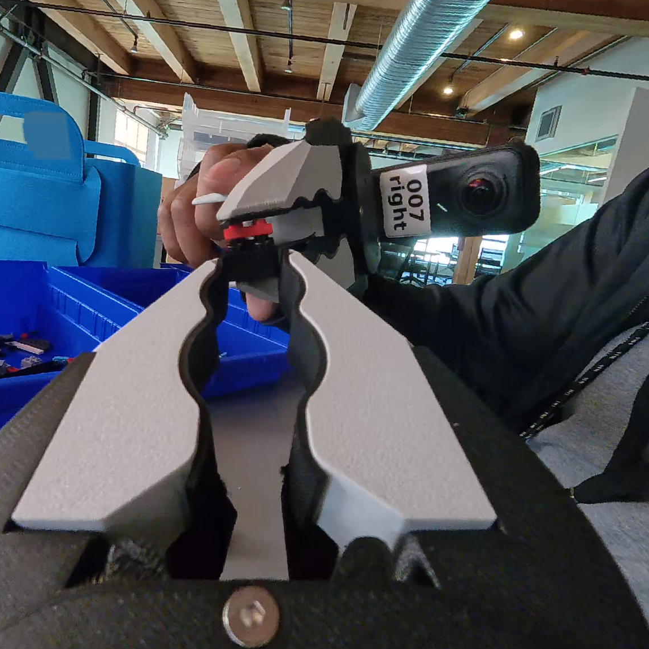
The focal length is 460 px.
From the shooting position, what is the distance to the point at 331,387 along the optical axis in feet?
0.285

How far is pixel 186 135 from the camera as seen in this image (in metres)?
1.781

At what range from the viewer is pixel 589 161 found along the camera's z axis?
5.491 m

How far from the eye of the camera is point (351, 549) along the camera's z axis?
62 mm

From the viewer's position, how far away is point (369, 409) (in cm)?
8.4

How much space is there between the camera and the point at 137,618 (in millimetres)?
48

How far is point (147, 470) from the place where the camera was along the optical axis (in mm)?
68

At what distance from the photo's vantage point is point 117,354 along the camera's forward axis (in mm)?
88

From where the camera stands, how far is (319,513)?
0.074 m
